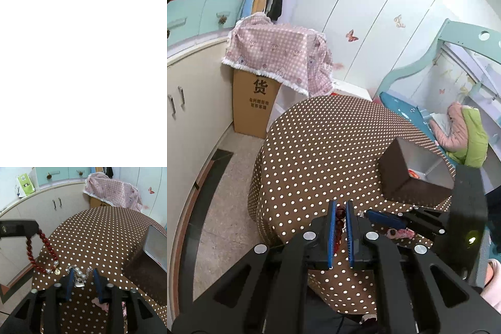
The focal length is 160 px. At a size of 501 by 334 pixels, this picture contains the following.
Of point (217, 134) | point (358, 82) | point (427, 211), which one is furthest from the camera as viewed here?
point (358, 82)

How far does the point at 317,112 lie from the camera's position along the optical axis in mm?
353

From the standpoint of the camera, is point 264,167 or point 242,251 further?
point 242,251

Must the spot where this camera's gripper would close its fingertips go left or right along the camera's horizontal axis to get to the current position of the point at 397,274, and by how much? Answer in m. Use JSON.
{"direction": "right", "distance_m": 0.019}

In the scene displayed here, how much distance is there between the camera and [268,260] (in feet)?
0.190

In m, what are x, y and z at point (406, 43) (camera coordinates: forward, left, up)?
(1.094, -0.710, 1.237)

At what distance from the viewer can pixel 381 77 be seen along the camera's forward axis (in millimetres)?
1440

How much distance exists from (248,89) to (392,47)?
1362 millimetres

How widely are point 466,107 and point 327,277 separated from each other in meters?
1.729

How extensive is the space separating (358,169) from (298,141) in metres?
0.117

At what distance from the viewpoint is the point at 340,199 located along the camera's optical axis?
22.7 cm

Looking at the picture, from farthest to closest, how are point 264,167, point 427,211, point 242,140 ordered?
point 242,140, point 264,167, point 427,211

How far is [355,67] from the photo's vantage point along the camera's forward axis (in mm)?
1373

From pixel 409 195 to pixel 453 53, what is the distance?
1915mm

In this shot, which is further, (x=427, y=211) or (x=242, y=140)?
(x=242, y=140)

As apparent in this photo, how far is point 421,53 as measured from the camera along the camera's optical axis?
114.4 cm

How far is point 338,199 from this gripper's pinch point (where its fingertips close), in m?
0.096

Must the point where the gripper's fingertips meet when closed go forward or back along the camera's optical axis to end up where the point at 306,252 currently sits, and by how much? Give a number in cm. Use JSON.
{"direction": "back", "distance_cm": 6.4}

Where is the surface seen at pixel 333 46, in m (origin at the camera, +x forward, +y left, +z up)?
(1.200, 0.019, 1.156)

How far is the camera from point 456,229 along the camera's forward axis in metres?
0.075

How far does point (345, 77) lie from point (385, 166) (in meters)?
1.508

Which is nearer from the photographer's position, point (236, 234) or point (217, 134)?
point (236, 234)

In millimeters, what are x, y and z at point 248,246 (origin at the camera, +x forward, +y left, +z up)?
(675, 458, -424)

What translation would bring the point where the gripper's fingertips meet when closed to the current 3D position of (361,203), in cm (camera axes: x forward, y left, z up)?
(10.5, -3.6, -2.3)

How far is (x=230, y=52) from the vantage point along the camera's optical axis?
576 mm

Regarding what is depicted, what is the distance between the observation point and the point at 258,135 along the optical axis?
1143mm

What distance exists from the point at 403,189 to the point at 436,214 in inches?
2.74
